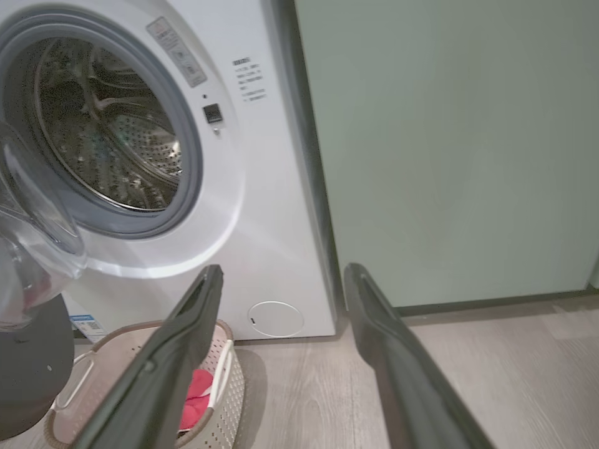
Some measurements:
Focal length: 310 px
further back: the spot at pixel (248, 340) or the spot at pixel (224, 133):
the spot at pixel (248, 340)
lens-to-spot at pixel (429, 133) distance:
41.8 cm
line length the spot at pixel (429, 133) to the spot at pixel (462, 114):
4.3 cm
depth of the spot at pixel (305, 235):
49.6 cm
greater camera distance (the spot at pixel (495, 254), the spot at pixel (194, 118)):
the spot at pixel (495, 254)
